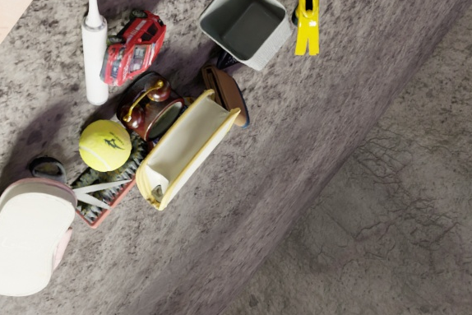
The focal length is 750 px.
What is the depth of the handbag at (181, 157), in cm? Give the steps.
Opposite edges: (219, 105), (143, 197)
Real size across the view ≈ 16.8 cm
Size in the image = √((219 - 143)² + (197 - 105)²) = 119 px
Distance = focal length · real size / size in the image = 750 · 16.8 / 119 = 105.9 cm
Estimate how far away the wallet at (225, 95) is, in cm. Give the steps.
Opposite edges: (205, 65), (247, 125)
Real size across the view ≈ 11.2 cm
Size in the image = √((247 - 205)² + (125 - 65)²) = 73 px
Distance = focal length · real size / size in the image = 750 · 11.2 / 73 = 115.1 cm
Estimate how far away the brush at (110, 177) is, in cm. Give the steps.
Opposite edges: (145, 142), (77, 213)
Real size across the view ≈ 13.9 cm
Size in the image = √((145 - 77)² + (213 - 142)²) = 98 px
Distance = focal length · real size / size in the image = 750 · 13.9 / 98 = 106.4 cm
